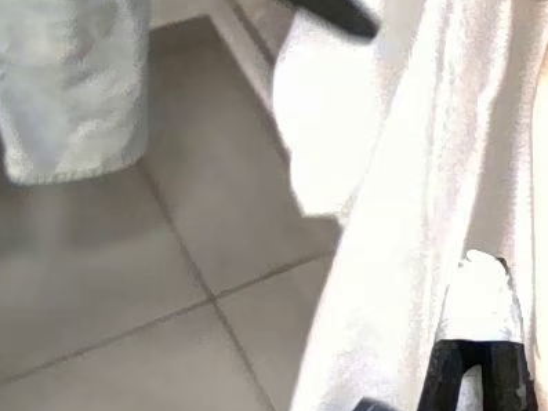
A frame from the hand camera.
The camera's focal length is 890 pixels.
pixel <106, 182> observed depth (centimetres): 179
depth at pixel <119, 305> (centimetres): 162
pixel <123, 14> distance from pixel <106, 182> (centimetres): 67
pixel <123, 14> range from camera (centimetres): 117
